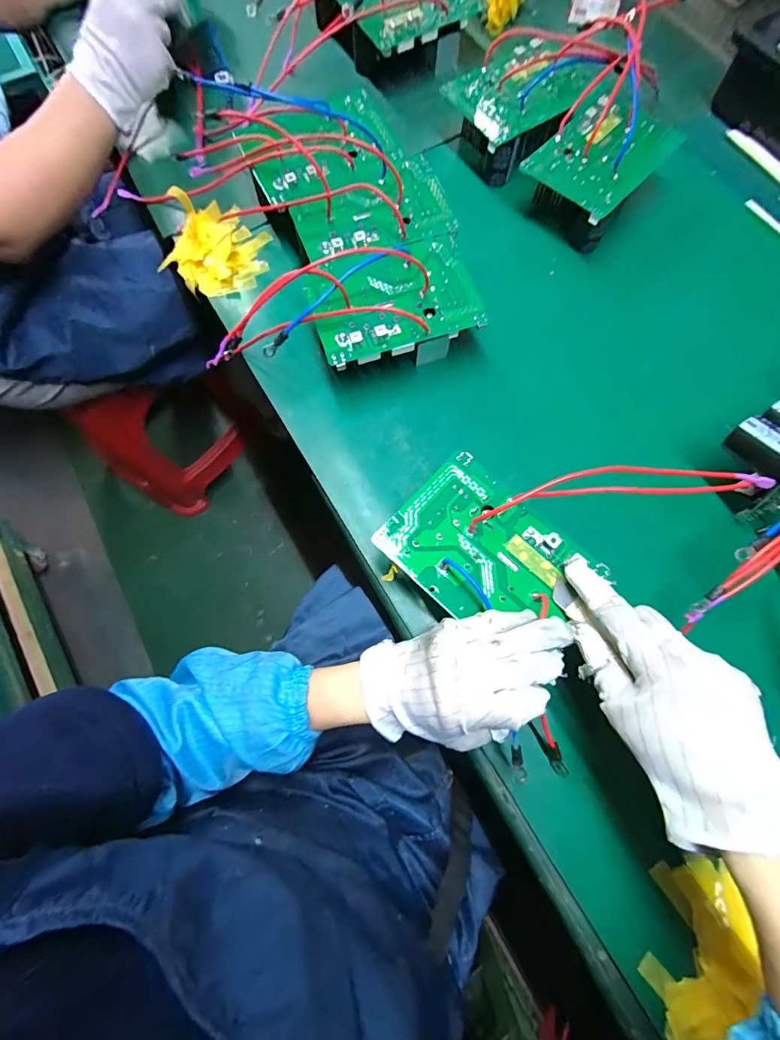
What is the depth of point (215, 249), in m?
0.45
